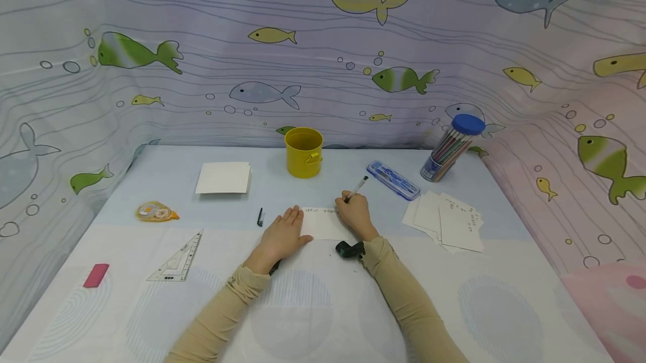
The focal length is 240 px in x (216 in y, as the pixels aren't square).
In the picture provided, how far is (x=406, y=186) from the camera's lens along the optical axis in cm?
62.1

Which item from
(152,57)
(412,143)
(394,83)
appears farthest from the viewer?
(412,143)

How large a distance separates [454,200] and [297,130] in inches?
17.67

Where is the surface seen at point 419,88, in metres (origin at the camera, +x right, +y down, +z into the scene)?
(0.240, -0.270, 0.615)

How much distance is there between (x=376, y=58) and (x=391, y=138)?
300 millimetres

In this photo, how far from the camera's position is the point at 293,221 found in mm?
509

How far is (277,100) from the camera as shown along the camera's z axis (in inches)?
23.38

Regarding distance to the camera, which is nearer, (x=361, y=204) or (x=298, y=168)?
(x=361, y=204)

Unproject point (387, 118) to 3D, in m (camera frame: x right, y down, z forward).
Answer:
(0.170, -0.202, 0.676)

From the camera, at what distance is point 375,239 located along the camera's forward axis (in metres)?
0.472

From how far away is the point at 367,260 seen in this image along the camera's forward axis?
1.537ft

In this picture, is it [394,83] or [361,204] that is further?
[394,83]

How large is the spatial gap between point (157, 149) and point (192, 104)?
0.204 meters

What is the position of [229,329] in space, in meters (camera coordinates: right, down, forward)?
(-0.148, 0.248, 0.355)

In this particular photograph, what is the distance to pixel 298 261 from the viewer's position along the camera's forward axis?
481mm

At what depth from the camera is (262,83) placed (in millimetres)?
550

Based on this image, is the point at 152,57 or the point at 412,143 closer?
the point at 152,57

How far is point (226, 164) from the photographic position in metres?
0.589

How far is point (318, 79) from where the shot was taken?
1.841 ft

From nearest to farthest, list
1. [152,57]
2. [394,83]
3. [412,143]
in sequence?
[152,57], [394,83], [412,143]

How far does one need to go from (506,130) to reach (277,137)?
65.8cm

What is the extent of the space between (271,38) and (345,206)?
0.406 metres

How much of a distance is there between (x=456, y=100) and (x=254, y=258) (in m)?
0.689
